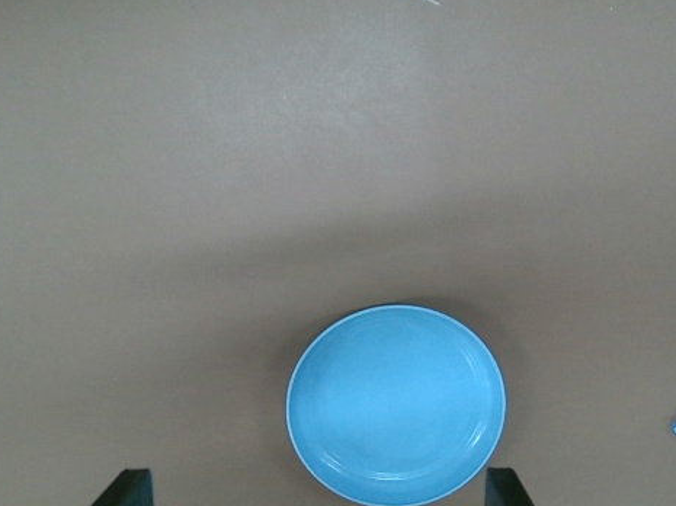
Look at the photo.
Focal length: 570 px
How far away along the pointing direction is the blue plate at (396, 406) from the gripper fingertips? 14.0 inches.
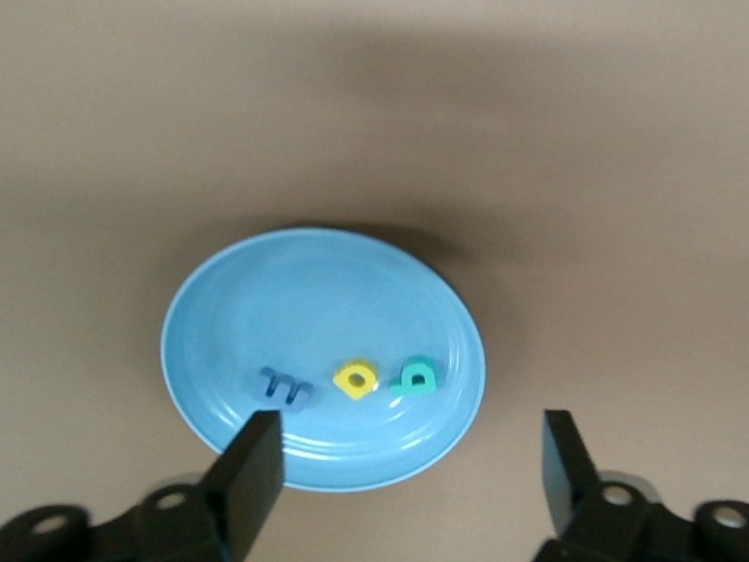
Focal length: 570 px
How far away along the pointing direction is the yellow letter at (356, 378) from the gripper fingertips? 8.0 inches.
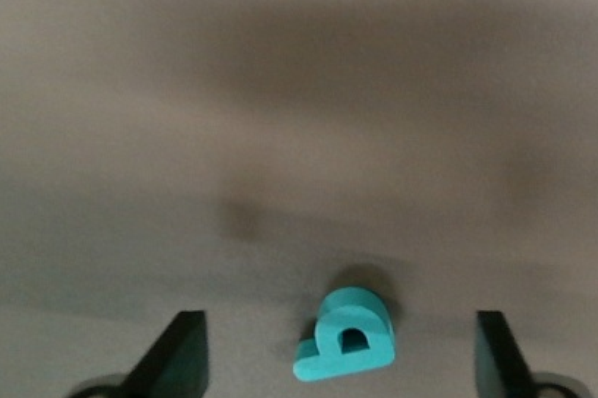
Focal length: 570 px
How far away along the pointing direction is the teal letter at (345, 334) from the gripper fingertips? 0.3 inches.
